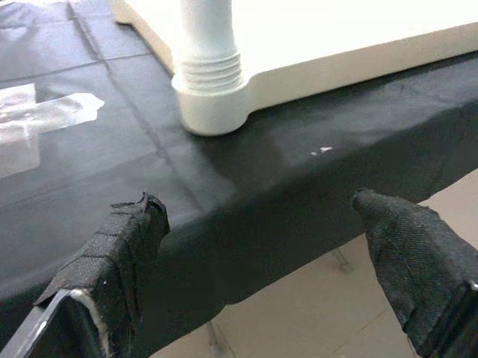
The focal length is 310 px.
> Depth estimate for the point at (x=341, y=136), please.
22.7 cm
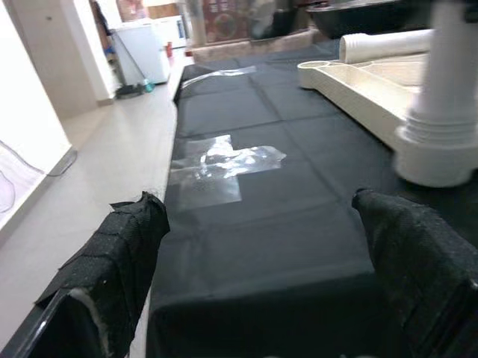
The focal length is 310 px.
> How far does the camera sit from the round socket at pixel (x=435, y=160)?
22.7 cm
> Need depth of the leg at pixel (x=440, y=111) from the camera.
21.3 cm
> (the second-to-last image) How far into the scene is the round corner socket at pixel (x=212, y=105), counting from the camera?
20.5 cm
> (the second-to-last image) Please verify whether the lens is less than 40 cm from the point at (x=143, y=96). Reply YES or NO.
YES
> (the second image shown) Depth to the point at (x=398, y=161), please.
25.7 cm
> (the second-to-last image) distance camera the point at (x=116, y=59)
30.6 cm
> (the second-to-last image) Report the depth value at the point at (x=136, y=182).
18.9 cm
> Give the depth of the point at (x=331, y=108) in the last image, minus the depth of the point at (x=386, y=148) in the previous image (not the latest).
19.3 cm
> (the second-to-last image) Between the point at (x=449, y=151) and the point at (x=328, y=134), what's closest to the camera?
the point at (x=328, y=134)
